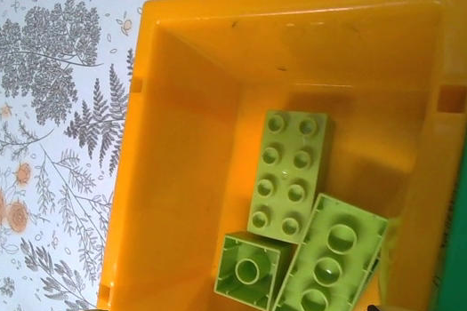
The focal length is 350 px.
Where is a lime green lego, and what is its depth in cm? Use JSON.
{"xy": [296, 138], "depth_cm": 16.9}
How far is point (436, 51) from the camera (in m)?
0.095
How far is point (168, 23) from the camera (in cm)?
13.5
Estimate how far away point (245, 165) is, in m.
0.202
